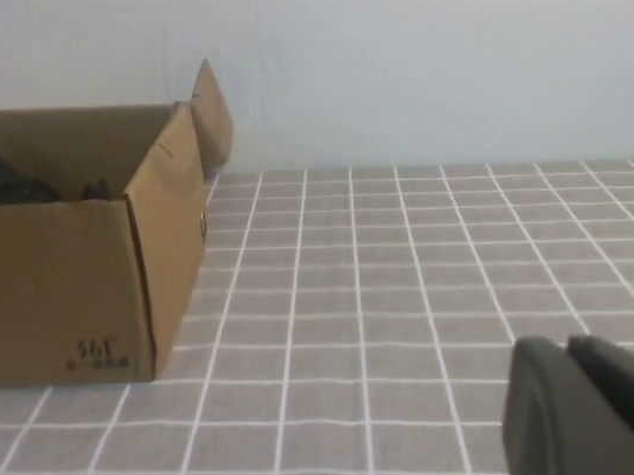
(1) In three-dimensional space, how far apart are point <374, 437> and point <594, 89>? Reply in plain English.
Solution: Around 52.9 cm.
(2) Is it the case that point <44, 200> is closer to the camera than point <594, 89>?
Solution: yep
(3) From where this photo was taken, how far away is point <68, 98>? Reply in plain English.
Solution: Depth: 74.8 cm.
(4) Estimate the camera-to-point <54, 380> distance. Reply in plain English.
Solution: Looks like 42.8 cm.
